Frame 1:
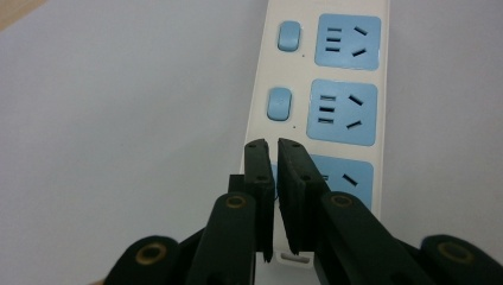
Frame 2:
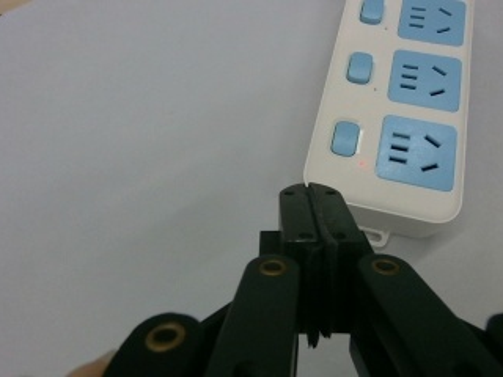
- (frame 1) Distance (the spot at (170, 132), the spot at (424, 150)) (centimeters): 16
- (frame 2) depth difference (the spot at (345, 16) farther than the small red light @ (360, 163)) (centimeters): 3
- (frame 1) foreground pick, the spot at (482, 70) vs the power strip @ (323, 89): power strip @ (323, 89)
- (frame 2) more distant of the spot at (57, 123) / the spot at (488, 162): spot at (57, 123)
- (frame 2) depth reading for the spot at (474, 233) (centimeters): 16
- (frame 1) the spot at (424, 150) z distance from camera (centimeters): 15
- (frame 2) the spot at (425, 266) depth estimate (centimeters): 16
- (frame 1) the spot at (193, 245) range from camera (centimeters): 6
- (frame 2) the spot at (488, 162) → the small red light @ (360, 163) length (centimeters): 8
